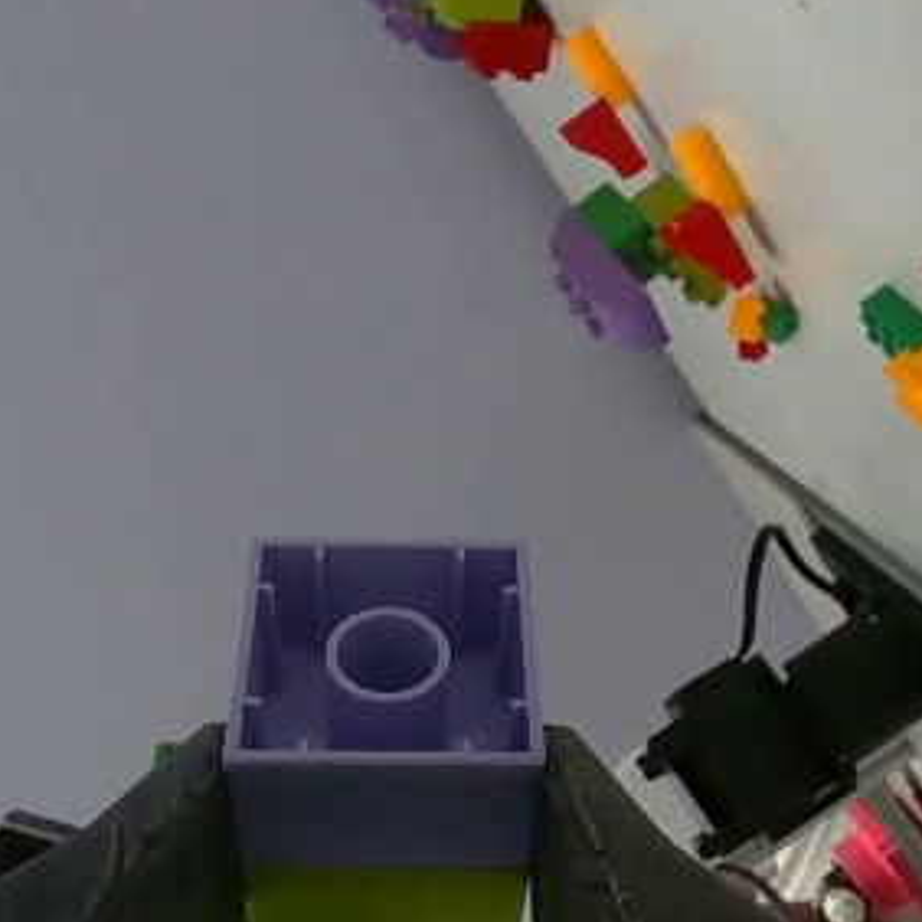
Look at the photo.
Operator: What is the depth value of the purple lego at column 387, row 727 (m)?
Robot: 0.136
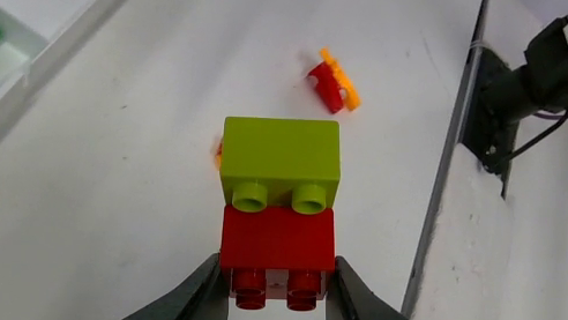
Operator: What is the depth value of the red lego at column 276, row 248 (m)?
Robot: 0.124
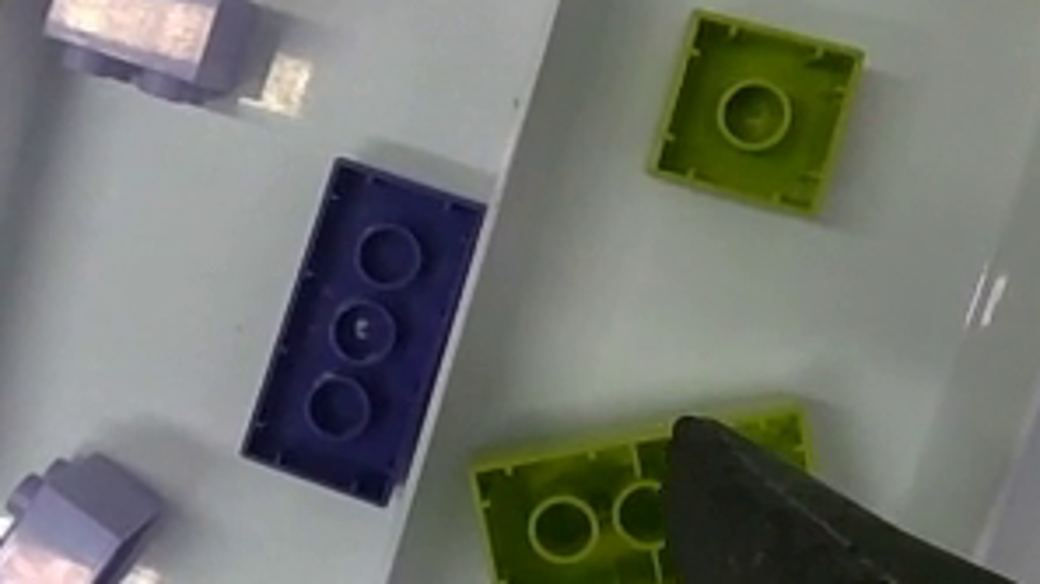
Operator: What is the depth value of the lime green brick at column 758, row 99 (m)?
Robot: 0.258
